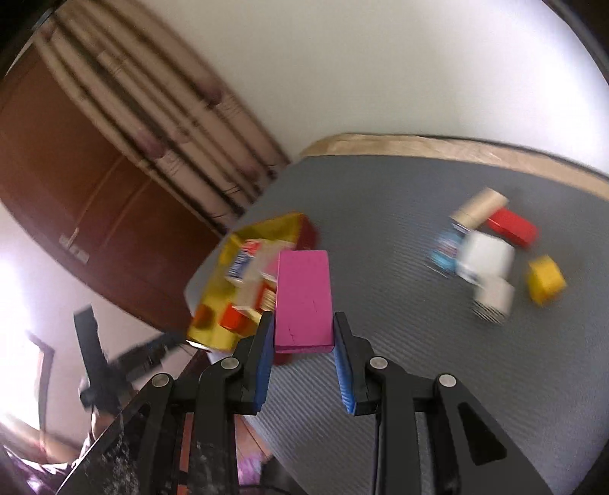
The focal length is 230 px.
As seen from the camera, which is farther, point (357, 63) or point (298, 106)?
point (298, 106)

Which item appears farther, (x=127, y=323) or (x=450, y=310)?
(x=127, y=323)

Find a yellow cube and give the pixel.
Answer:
[546, 280]

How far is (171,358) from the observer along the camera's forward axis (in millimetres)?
1054

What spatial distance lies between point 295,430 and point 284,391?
54 mm

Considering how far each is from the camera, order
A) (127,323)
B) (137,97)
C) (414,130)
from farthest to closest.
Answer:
(127,323) → (137,97) → (414,130)

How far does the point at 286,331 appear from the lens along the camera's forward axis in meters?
0.112

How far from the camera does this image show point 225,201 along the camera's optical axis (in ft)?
2.776

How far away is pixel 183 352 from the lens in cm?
108.4

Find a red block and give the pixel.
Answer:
(512, 229)

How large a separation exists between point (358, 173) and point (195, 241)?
0.805 meters

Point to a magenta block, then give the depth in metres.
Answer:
(303, 301), 0.123 metres

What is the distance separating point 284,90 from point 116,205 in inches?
30.98

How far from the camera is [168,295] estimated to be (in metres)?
0.969

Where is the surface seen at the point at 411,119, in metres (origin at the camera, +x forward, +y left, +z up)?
(0.400, -0.233, 0.298)

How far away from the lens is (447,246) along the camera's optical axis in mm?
235

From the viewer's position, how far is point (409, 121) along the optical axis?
0.409m

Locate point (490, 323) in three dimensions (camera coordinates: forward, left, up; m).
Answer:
(0.173, -0.187, -0.064)

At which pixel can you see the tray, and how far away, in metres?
(213,328), 0.384 metres

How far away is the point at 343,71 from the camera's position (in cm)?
39.0

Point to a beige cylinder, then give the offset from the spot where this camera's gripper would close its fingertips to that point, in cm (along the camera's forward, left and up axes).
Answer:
[480, 208], offset (9.6, -21.8, 9.9)

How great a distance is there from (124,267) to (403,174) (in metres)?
1.075
